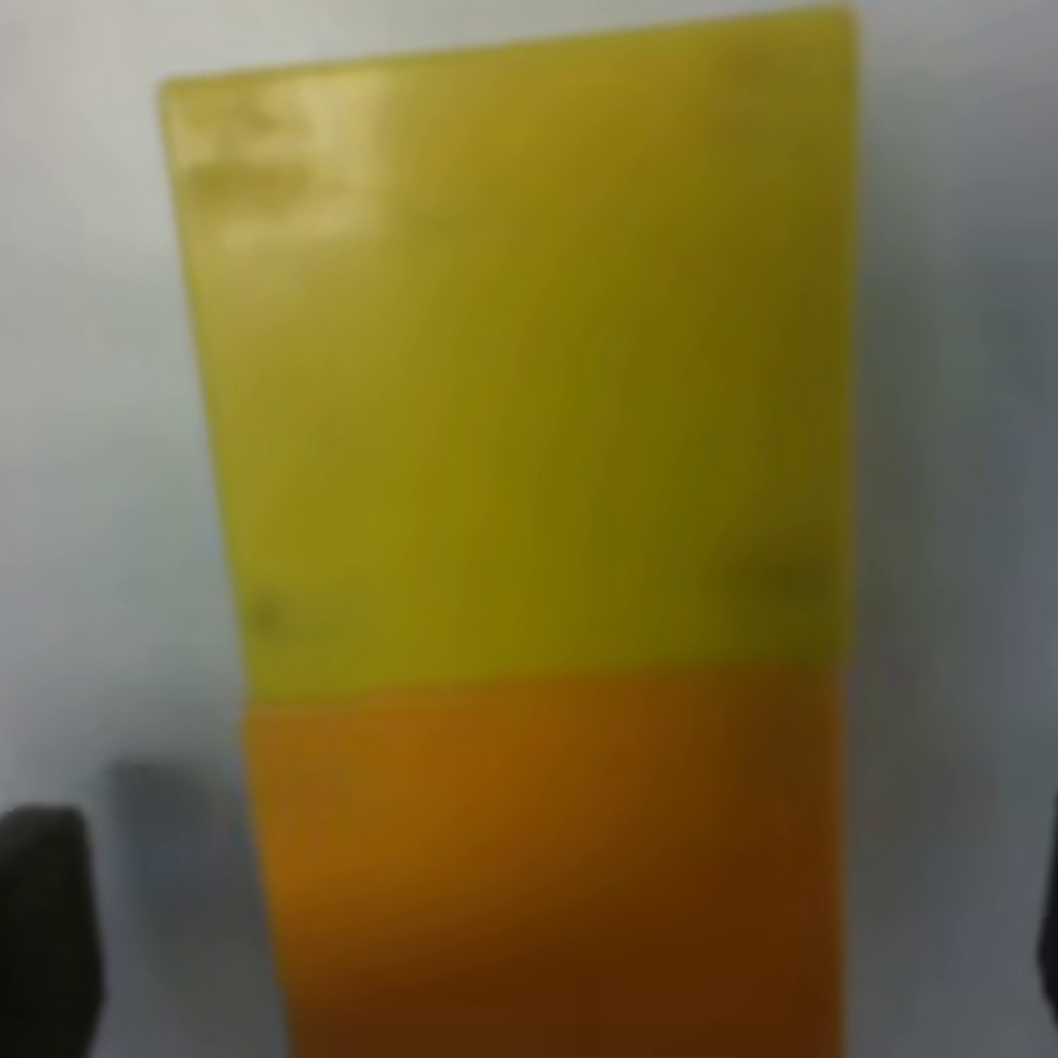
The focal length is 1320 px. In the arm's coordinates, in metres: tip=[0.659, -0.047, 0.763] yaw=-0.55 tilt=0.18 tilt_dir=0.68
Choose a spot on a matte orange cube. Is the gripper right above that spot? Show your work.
Matte orange cube: at (543, 862)
Where the gripper would land: (554, 878)
Error right in the picture ~ -0.002 m
Error up in the picture ~ 0.009 m
Picture right, in the arm's axes = (cos(yaw), sin(yaw)) = (cos(-0.55), sin(-0.55)) = (0.853, -0.523)
Picture up, in the arm's axes = (-sin(yaw), cos(yaw)) = (0.523, 0.853)
Move = error right * picture right + error up * picture up = -0.002 * (0.853, -0.523) + 0.009 * (0.523, 0.853) = (0.003, 0.009) m
Goal = tip + move = (0.659, -0.047) + (0.003, 0.009) = (0.662, -0.038) m
Distance to move = sqrt(0.003**2 + 0.009**2) = 0.009 m
Lined up (within 0.02 m)? 0.009 < 0.02, so yes
